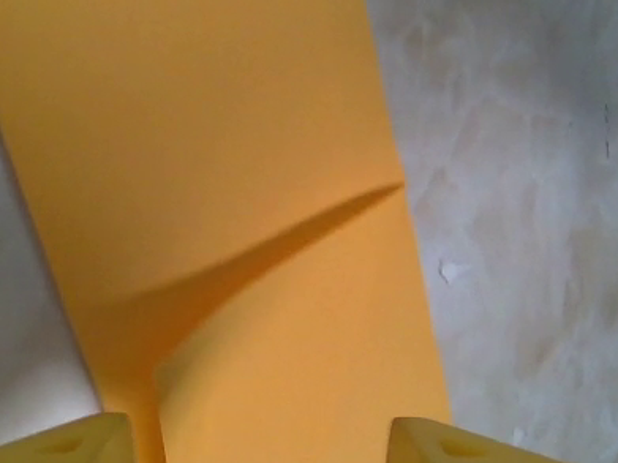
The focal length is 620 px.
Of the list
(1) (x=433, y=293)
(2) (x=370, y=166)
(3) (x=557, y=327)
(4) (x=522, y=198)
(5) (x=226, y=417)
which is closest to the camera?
(5) (x=226, y=417)

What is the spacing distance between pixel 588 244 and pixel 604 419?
0.253ft

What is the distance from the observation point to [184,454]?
127mm

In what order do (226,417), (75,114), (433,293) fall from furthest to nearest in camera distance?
(433,293), (226,417), (75,114)

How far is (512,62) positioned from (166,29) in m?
0.13

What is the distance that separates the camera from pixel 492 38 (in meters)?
0.20

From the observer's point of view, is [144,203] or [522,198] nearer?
[144,203]

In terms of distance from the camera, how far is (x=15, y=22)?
0.327 ft

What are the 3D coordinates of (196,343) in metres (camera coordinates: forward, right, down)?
(0.128, -0.023, 0.023)

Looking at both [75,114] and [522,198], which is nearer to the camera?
[75,114]

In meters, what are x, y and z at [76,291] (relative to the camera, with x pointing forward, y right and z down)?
(0.110, -0.042, 0.011)

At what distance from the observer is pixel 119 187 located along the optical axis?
0.11 m

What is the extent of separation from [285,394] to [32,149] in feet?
0.26

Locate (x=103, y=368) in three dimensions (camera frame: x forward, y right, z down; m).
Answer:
(0.114, -0.038, 0.026)

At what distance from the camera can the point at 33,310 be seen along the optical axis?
0.10 metres

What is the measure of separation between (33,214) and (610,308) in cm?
24.3

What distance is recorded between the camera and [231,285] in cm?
13.4

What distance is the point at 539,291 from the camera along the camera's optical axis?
0.23 m

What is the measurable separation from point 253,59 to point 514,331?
0.14m

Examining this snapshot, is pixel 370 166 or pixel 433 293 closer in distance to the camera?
pixel 370 166

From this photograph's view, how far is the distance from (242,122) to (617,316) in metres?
0.21

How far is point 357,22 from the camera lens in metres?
0.16

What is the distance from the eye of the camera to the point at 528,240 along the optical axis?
22.1 cm
